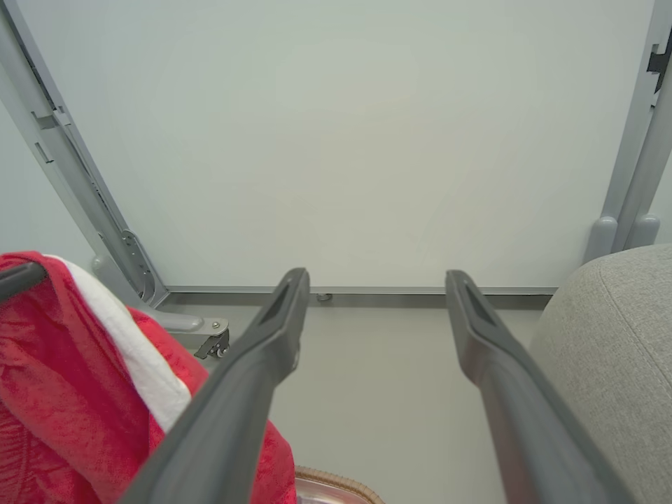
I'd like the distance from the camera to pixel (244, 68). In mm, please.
544
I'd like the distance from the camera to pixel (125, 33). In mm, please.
551
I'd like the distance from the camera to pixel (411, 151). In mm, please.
558
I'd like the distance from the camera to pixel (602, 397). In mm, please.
250
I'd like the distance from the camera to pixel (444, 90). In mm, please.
498
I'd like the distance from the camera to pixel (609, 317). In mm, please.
277
